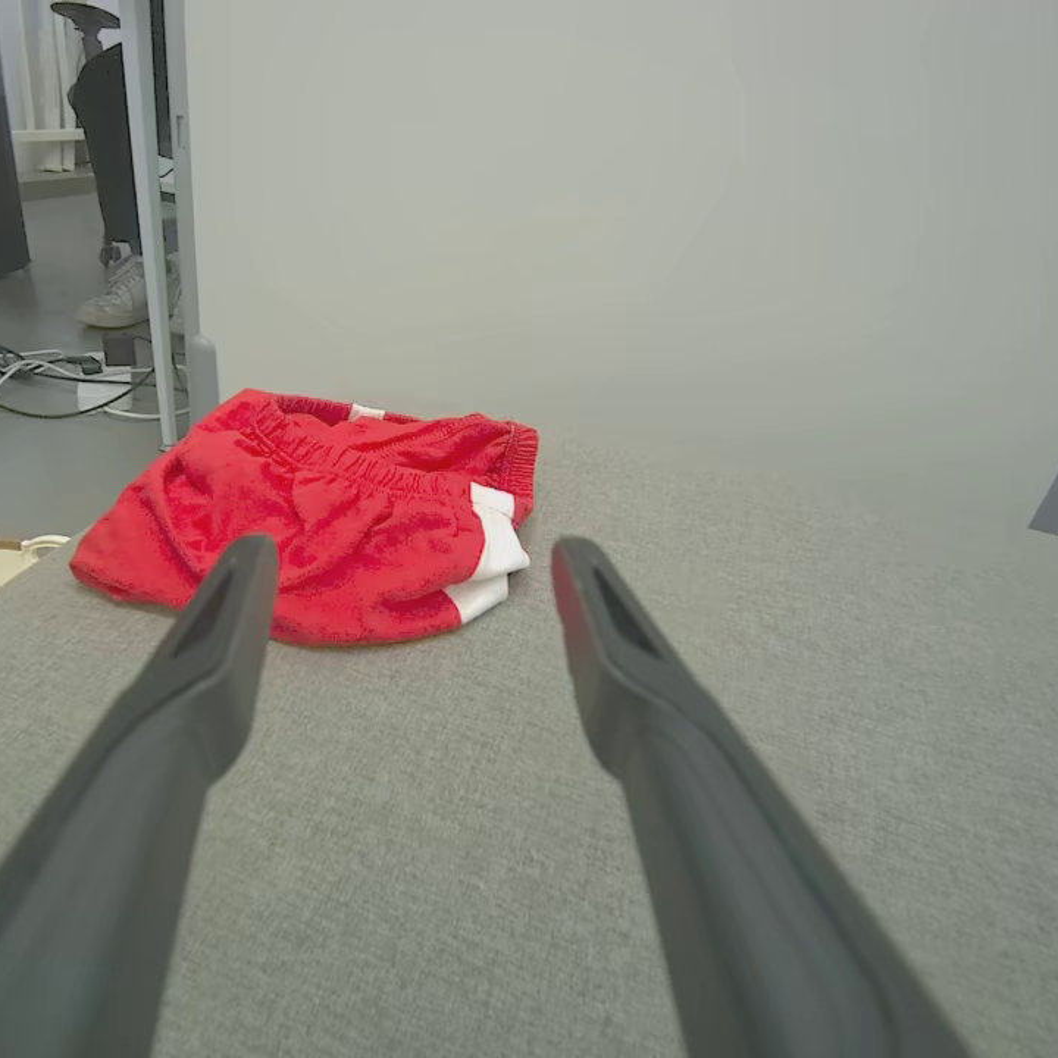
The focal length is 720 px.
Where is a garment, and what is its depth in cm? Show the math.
Pixel: (322, 529)
Edge pixels: (116, 500), (521, 544)
Span in the image = sqrt((521 - 116)**2 + (544 - 500)**2) = 407 px
True span ~ 18.3 cm
Distance from the camera = focal length * true span / span in the image = 720 * 18.3 / 407 = 32.4 cm
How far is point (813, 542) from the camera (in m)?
0.379
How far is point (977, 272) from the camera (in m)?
0.612
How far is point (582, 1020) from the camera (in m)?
0.181
